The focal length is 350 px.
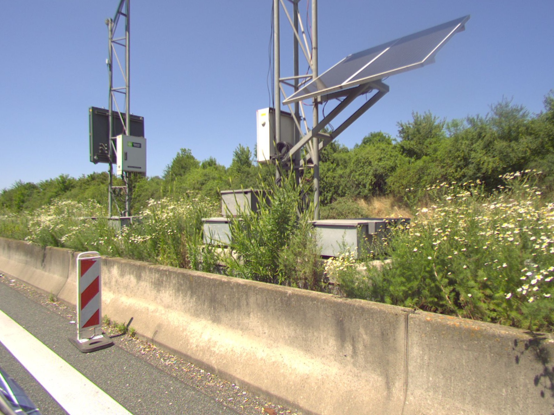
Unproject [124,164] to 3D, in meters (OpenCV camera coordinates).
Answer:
(-2.96, -0.83, 6.89)

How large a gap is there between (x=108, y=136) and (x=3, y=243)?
16.2 feet

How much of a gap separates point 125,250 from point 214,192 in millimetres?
36103

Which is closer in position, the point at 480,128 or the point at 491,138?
the point at 491,138

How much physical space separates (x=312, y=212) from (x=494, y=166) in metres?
24.4

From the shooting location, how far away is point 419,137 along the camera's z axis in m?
28.1

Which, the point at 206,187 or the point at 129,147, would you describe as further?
the point at 206,187

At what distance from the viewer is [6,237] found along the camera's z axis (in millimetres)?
10639

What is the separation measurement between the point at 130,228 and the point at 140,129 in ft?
10.6

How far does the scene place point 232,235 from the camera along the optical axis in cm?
386

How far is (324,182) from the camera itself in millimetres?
31106

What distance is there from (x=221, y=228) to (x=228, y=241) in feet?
0.66

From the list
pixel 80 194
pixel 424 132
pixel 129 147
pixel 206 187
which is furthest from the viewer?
pixel 80 194

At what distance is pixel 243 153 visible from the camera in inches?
1758

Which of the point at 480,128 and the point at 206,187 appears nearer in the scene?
the point at 480,128

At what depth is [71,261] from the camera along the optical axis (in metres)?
6.03

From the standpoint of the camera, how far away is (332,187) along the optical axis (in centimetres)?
3104

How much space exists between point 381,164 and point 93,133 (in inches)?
999

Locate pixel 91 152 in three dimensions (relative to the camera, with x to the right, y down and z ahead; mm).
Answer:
(-3765, -1095, 7187)

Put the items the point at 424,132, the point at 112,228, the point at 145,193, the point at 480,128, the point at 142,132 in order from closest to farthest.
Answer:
the point at 112,228 < the point at 142,132 < the point at 480,128 < the point at 424,132 < the point at 145,193

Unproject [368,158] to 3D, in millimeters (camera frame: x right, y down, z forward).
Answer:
(7904, -4139, 30074)

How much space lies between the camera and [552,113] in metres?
22.3

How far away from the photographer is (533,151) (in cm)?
2437
